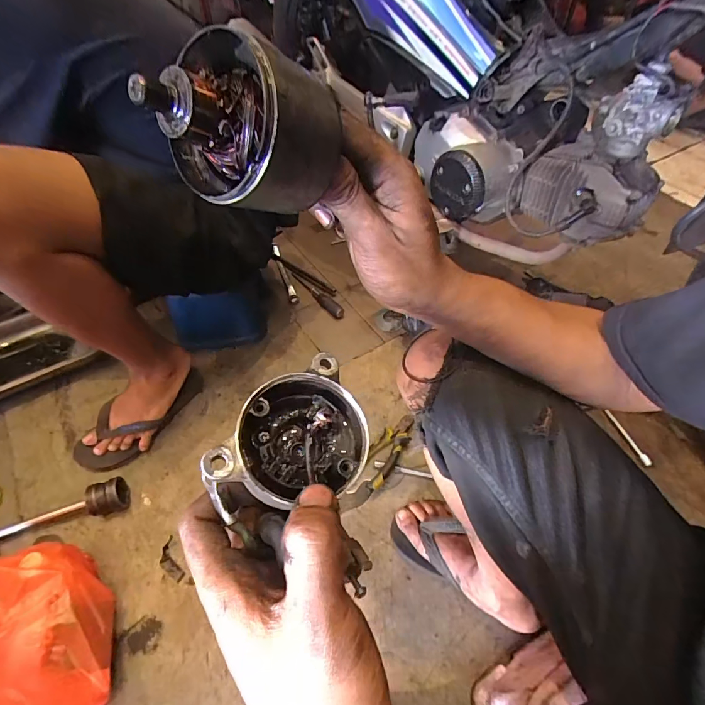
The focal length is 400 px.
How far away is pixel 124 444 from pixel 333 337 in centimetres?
48.1

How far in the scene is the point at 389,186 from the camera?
21.7 centimetres

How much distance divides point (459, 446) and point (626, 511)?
0.143m

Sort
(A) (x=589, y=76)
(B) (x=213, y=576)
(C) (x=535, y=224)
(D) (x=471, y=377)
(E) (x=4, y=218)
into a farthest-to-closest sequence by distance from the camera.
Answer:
(C) (x=535, y=224), (A) (x=589, y=76), (E) (x=4, y=218), (D) (x=471, y=377), (B) (x=213, y=576)

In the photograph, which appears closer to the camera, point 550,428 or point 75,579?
point 550,428

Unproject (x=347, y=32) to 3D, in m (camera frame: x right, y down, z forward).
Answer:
(-0.014, -0.813, 1.034)

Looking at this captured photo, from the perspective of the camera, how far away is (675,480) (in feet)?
2.433

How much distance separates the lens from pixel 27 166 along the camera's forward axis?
0.411 m

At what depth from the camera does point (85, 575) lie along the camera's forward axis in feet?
1.782

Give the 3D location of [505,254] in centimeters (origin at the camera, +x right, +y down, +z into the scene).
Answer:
(31.0, -19.7, 81.4)

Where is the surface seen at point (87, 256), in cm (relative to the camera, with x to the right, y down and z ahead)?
(-33.3, -12.0, 49.5)

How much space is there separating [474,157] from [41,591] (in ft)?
3.063

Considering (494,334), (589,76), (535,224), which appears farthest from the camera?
(535,224)

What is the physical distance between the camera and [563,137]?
2.431 ft

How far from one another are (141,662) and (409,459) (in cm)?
51.1

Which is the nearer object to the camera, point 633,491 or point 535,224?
point 633,491

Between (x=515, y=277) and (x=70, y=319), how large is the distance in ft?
3.374

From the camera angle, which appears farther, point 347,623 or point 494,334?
point 494,334

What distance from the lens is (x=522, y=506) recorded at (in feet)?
1.099

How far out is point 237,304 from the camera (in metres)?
0.885

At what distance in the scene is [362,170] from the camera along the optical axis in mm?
215

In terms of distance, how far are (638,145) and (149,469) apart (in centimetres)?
95.0

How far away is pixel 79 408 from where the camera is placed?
81.6 cm
